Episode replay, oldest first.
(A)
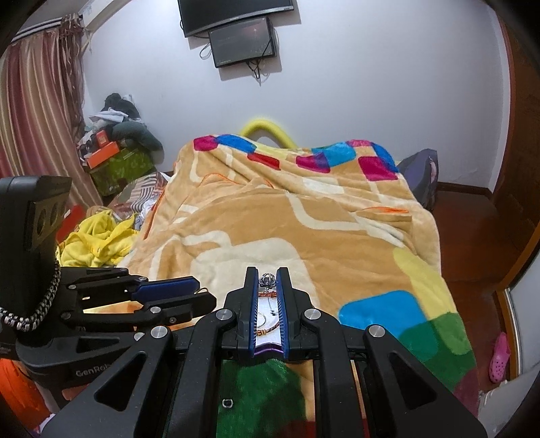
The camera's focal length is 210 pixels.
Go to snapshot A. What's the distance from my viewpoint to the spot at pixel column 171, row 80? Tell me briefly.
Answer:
Around 46.2 in.
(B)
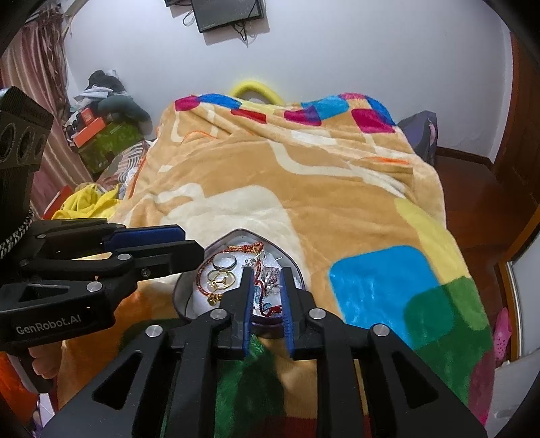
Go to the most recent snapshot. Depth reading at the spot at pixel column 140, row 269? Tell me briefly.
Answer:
Somewhere near 3.5 in.
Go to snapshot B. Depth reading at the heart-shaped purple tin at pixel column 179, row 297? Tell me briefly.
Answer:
Estimated at 5.9 in.
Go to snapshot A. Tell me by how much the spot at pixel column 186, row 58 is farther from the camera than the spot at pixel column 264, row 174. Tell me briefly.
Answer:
Looks like 18.5 in.
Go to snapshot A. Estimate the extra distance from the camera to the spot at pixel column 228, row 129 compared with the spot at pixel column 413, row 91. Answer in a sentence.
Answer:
It's 20.3 in farther away.
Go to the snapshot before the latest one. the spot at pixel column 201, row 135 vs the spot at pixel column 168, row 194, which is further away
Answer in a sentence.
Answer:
The spot at pixel column 201, row 135 is the more distant one.
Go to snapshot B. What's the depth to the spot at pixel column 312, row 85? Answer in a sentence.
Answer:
It's about 41.9 in away.
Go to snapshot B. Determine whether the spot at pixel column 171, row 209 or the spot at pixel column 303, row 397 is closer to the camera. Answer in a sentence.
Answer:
The spot at pixel column 303, row 397 is in front.
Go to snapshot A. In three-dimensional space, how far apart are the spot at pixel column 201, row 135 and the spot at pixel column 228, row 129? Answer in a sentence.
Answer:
The distance is about 9.1 in.
